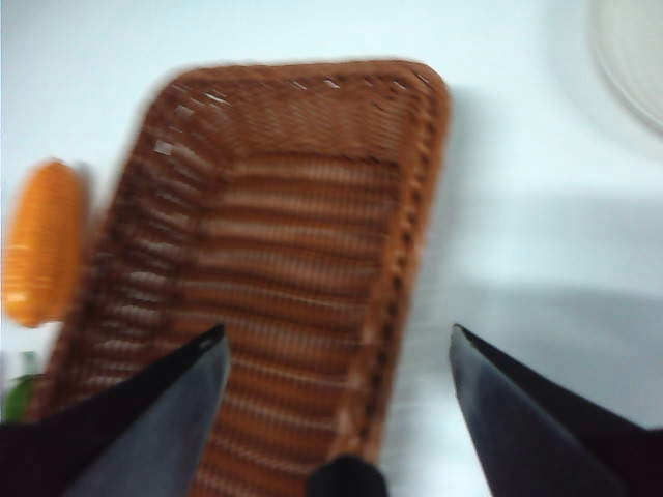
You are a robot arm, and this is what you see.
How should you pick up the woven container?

Grip it firmly by its rim and keep it level as you lift.

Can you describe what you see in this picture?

I see an empty brown woven basket on a white surface between my dark gripper fingers, with an orange oblong object and a bit of something green to its left, and part of a pale round object at the upper right.

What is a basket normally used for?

A basket is normally used for holding, storing or carrying things.

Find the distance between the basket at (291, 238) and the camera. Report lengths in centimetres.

30.2 cm

